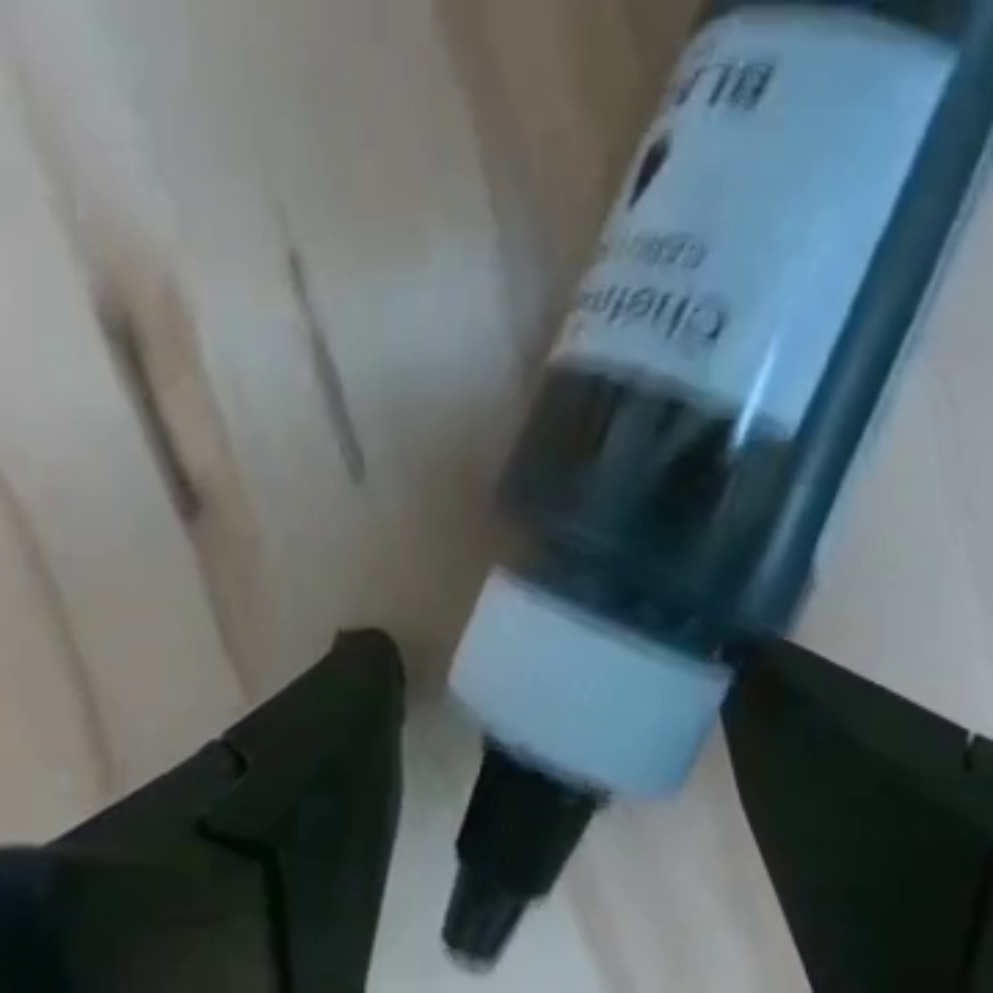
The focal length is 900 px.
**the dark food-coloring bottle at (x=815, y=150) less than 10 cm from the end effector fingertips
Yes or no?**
yes

